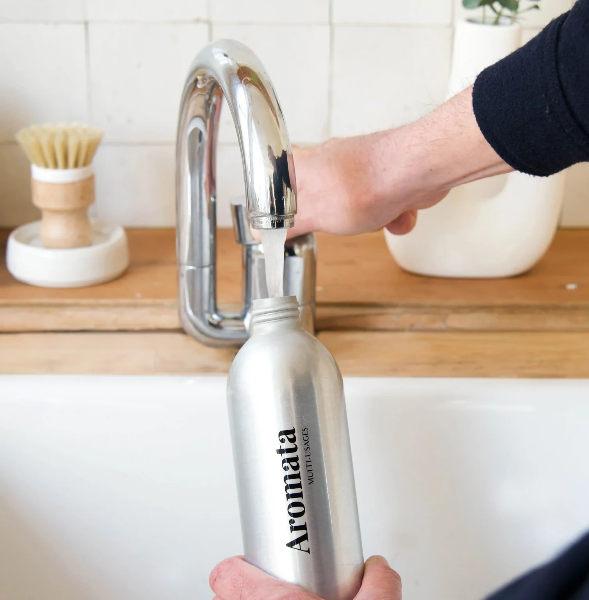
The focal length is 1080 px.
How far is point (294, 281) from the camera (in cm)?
70.6
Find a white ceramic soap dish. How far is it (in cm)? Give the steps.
Pixel: (67, 258)
Endpoints: (6, 259), (128, 255)
Apparent size = √((128 − 6)² + (259 − 255)²) = 122 px
Real size ≈ 9.1 cm
Depth = focal length × real size ÷ apparent size = 1080 × 9.1 ÷ 122 = 80.6 cm
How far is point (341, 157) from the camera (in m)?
0.693
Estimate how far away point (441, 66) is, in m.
0.899
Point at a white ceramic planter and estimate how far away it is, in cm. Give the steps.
Pixel: (484, 204)
Endpoints: (477, 276), (495, 26)
Apparent size = √((495 − 477)² + (276 − 26)²) = 251 px
Real size ≈ 18.7 cm
Depth = focal length × real size ÷ apparent size = 1080 × 18.7 ÷ 251 = 80.5 cm
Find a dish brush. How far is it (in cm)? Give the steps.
Pixel: (61, 179)
Endpoints: (57, 124), (68, 247)
Apparent size = √((68 − 57)² + (247 − 124)²) = 123 px
Real size ≈ 9.0 cm
Depth = focal length × real size ÷ apparent size = 1080 × 9.0 ÷ 123 = 79.0 cm
